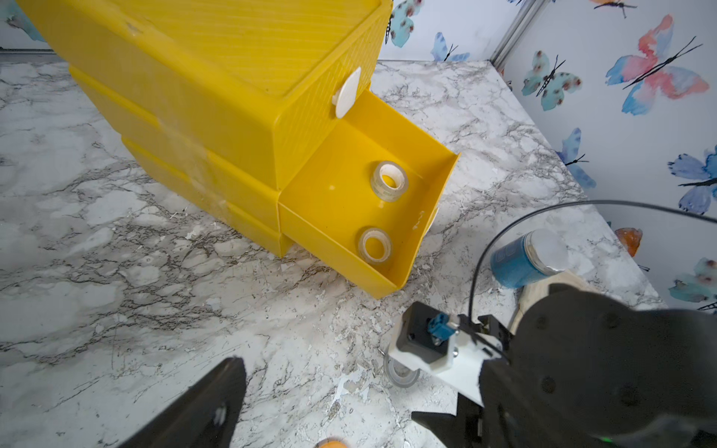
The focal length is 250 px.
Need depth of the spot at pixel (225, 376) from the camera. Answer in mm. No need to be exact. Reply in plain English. I'd say 85 millimeters.
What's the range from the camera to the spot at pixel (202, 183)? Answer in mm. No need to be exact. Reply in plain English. Roughly 254 millimeters.
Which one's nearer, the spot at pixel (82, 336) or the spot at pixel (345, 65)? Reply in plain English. The spot at pixel (345, 65) is closer.
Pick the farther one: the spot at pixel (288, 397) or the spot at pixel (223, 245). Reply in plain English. I'd go with the spot at pixel (223, 245).
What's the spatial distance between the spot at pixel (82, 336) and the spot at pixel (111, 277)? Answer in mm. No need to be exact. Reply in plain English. That's roughly 57 millimeters.
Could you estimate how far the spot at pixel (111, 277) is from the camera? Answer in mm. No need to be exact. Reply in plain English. Looks like 281 millimeters.
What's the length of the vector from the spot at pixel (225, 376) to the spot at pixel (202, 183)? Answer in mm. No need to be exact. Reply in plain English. 223 millimeters or so.
